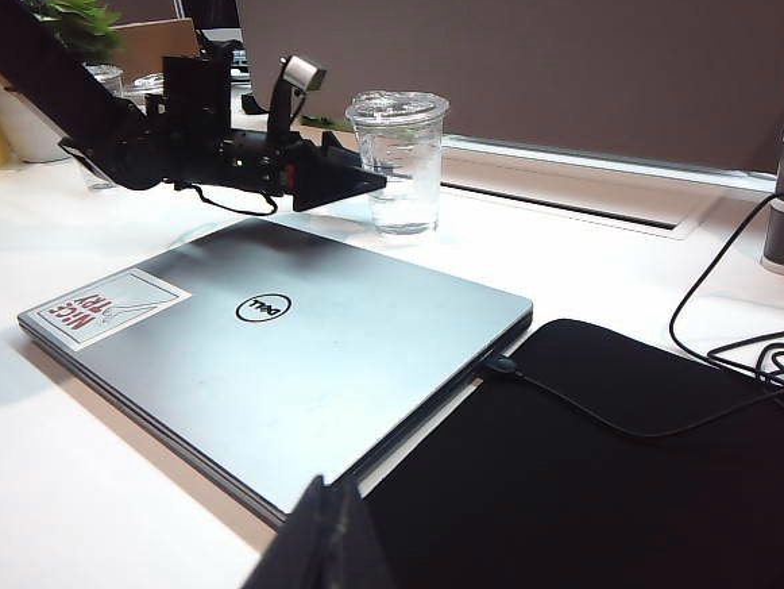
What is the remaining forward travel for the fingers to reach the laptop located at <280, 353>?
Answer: 0.242 m
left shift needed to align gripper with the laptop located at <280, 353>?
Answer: yes
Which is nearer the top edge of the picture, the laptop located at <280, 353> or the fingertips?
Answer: the laptop located at <280, 353>
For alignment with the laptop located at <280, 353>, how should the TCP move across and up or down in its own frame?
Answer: 0.069 m left / 0.174 m down
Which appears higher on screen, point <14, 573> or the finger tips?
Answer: the finger tips
